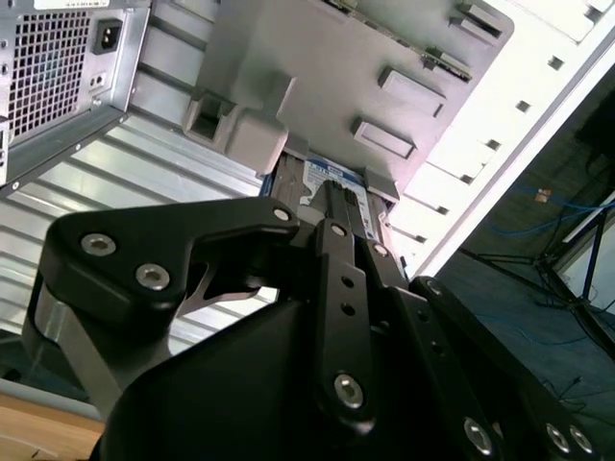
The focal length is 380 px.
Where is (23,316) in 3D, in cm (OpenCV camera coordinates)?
(-37.2, 11.6, 49.4)

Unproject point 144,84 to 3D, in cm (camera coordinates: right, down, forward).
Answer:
(-14.4, -12.9, 33.6)

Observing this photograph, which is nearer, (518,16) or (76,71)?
(76,71)

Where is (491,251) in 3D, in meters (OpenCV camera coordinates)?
(0.685, 0.084, 1.402)

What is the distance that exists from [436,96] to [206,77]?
197 mm

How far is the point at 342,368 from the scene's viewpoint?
6.9 cm

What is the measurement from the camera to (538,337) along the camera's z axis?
159.3cm

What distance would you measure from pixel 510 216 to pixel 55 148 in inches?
54.58

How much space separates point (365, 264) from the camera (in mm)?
120

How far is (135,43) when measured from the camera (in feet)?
1.017

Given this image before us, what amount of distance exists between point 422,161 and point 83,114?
292 millimetres

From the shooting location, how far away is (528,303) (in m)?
1.496

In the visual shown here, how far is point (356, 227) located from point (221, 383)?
86mm

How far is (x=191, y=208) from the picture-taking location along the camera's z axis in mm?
99

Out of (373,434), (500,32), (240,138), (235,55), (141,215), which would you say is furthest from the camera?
(235,55)

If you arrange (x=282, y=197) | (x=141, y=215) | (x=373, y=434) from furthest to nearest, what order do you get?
(x=282, y=197) > (x=141, y=215) > (x=373, y=434)

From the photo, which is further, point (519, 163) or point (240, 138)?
point (519, 163)

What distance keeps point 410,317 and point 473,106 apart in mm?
303

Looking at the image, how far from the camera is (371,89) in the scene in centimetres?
32.4

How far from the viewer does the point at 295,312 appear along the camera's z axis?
8.7cm

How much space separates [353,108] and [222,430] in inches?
12.32

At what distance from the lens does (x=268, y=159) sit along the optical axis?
216mm

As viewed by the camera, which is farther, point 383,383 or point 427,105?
point 427,105
